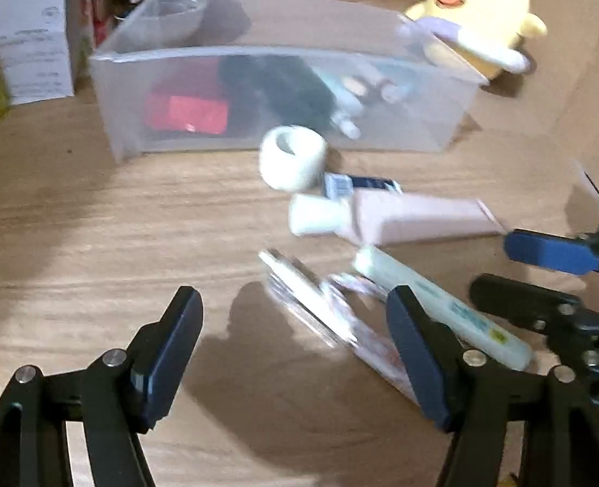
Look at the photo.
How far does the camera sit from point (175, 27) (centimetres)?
25.4 centimetres
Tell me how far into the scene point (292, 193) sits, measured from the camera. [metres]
0.198 metres
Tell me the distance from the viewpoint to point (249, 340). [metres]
0.142 metres
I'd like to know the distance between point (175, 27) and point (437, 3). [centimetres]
30.6 centimetres
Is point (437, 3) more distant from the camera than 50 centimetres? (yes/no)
No
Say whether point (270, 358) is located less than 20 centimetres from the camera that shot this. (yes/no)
Yes
